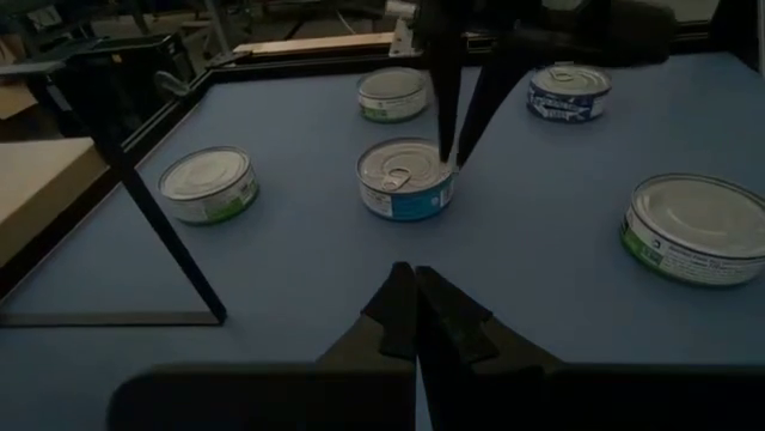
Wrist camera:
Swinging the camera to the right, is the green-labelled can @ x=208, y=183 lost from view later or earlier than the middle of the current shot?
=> Earlier
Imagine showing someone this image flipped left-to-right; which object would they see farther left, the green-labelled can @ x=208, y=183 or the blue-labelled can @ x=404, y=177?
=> The blue-labelled can
